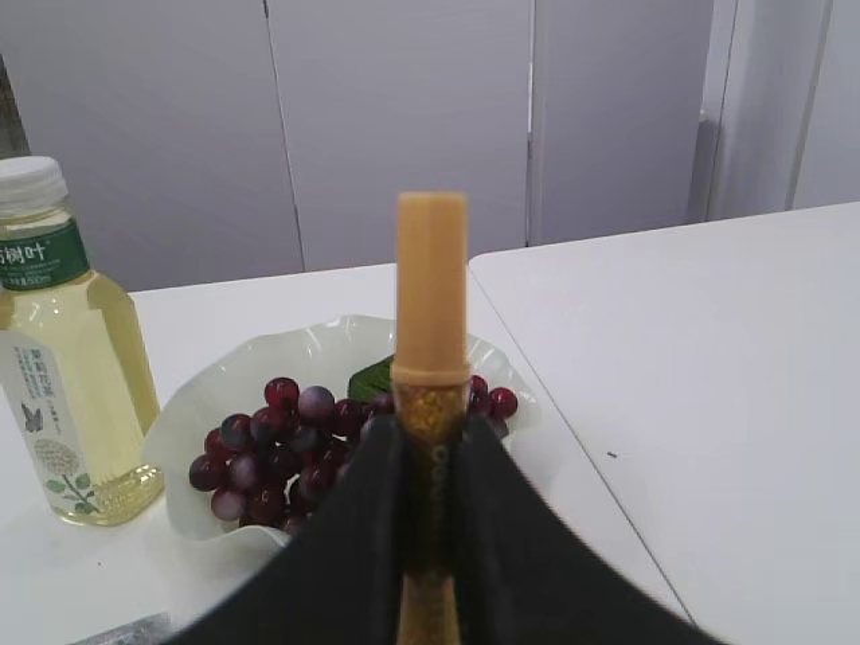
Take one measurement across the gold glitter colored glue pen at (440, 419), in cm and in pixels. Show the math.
Actual size ~ 1.1 cm
Endpoints: (399, 419), (464, 419)
Size in pixels = 464 - 399 = 65 px
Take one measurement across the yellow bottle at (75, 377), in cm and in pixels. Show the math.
Actual size ~ 20.7 cm
Endpoints: (22, 158), (111, 524)
Size in pixels = sqrt((111 - 22)**2 + (524 - 158)**2) = 377 px
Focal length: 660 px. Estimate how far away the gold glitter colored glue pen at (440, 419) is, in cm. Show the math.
Depth = focal length * actual size / size in pixels = 660 * 1.1 / 65 = 11.2 cm
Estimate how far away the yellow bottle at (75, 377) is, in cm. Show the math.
Depth = focal length * actual size / size in pixels = 660 * 20.7 / 377 = 36.2 cm
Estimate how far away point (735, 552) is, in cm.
34.7
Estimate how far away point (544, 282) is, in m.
0.662
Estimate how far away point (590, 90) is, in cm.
114.0
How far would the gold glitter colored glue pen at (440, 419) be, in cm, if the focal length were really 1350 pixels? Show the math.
Depth = focal length * actual size / size in pixels = 1350 * 1.1 / 65 = 22.8 cm
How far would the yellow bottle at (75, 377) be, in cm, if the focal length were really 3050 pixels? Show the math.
Depth = focal length * actual size / size in pixels = 3050 * 20.7 / 377 = 167.5 cm
